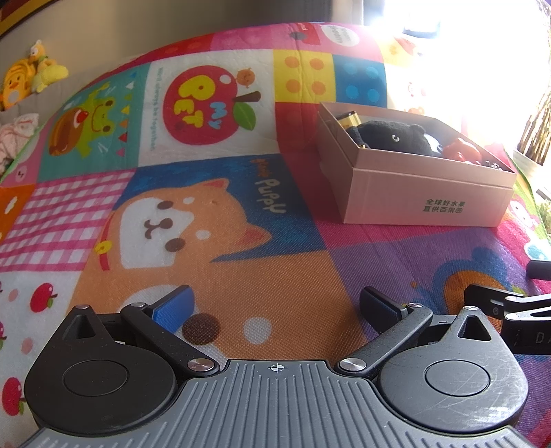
Okay, how far behind the spot at <319, 259> does the spot at <187, 128> sit, in cm? Format: JSON Answer: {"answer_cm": 15.0}
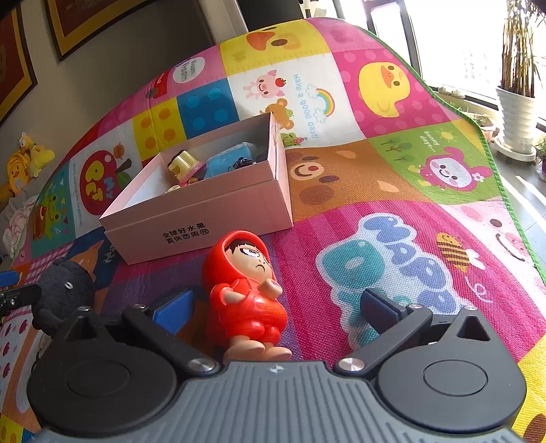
Okay, how far behind the spot at <143, 97> does the spot at <360, 19> sit, in cm? Format: JSON Answer: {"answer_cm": 174.2}
